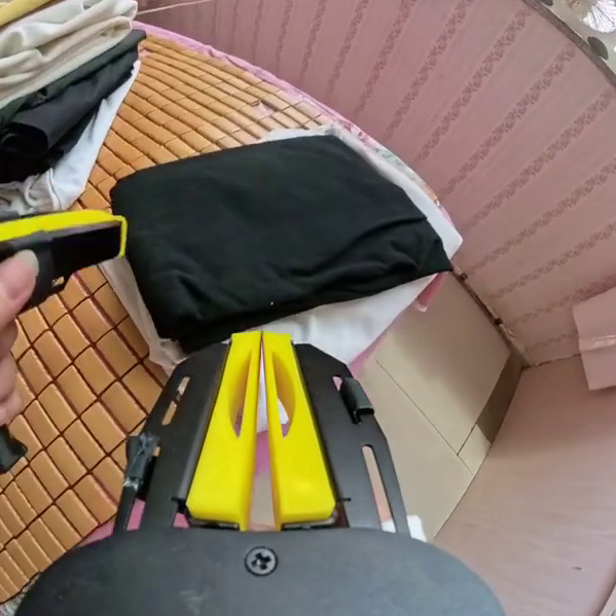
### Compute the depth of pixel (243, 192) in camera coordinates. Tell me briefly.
Pixel (243, 192) lies at roughly 9.8 in from the camera.

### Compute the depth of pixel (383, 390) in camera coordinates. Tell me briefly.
Pixel (383, 390) lies at roughly 34.5 in from the camera.

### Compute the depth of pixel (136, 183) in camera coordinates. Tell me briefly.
Pixel (136, 183) lies at roughly 8.8 in from the camera.

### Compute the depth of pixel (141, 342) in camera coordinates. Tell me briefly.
Pixel (141, 342) lies at roughly 8.4 in from the camera.

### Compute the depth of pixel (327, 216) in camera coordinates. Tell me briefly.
Pixel (327, 216) lies at roughly 10.4 in from the camera.

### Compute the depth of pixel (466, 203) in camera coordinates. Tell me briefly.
Pixel (466, 203) lies at roughly 34.8 in from the camera.

